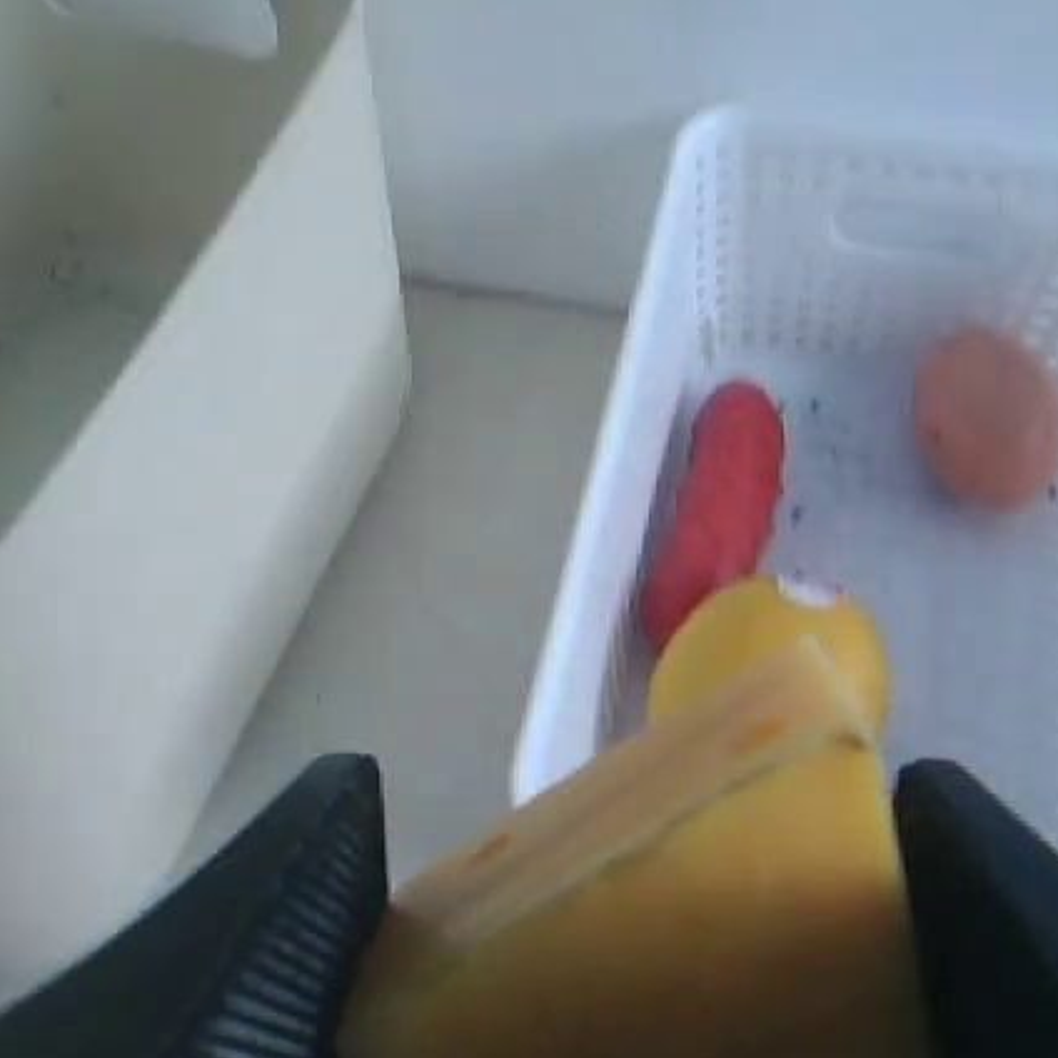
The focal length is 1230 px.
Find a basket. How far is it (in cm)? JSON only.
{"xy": [936, 557], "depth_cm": 36.4}
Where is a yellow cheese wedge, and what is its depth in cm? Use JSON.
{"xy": [674, 966], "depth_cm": 8.6}
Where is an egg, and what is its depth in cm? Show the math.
Pixel: (986, 415)
Endpoints: (926, 357), (1051, 482)
Size in the image = √((1051 - 926)² + (482 - 357)²) = 177 px
True size ≈ 5.4 cm
Distance = focal length × true size / size in the image = 1230 × 5.4 / 177 = 37.5 cm
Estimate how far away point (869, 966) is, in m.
0.095
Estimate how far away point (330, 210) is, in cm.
29.0
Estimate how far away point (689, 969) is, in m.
0.080
